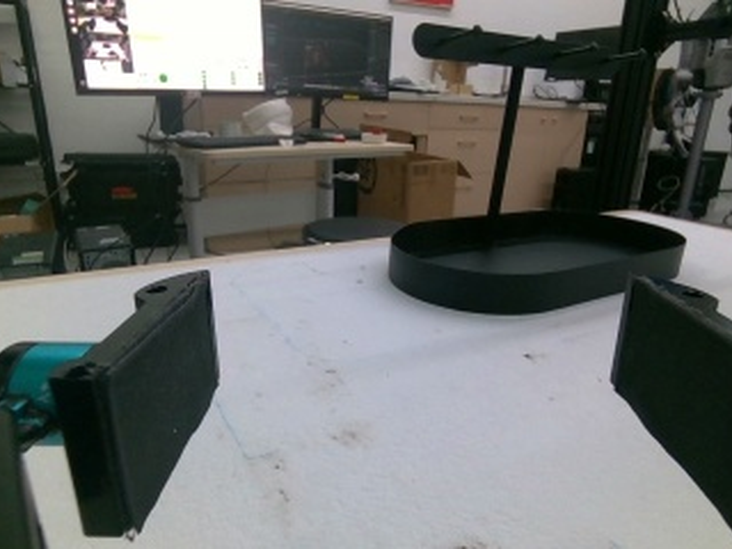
farther from lens, point (108,195) or point (19,97)	point (19,97)
point (332,412) distance to camera (m)	0.24
nearest to cam (point (330,193)|point (435,131))	point (330,193)
depth to point (447,133) (m)	2.57
